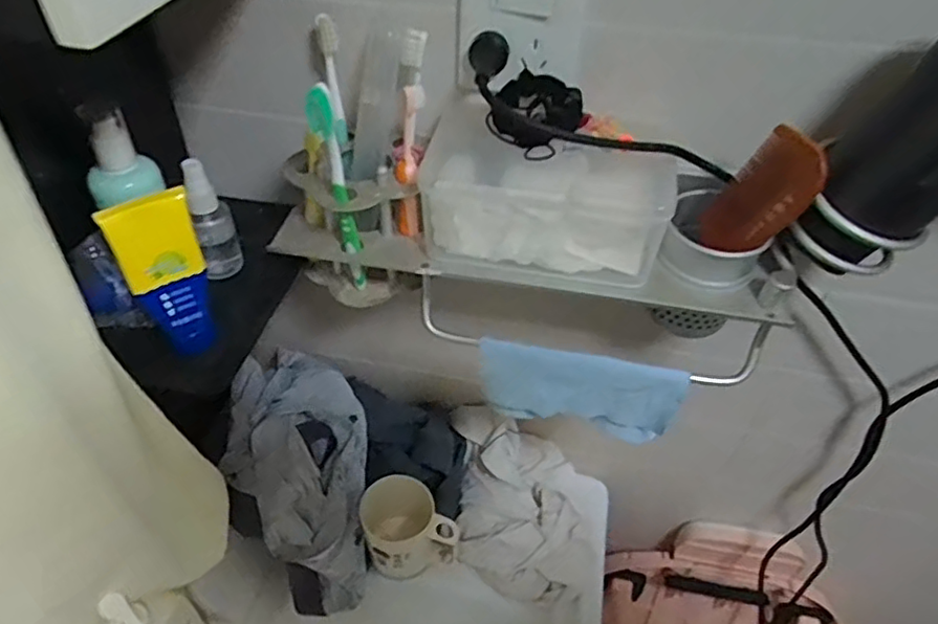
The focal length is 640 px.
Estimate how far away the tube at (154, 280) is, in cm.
43.6
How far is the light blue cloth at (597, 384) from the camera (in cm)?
52.2
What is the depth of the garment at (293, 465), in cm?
72.7
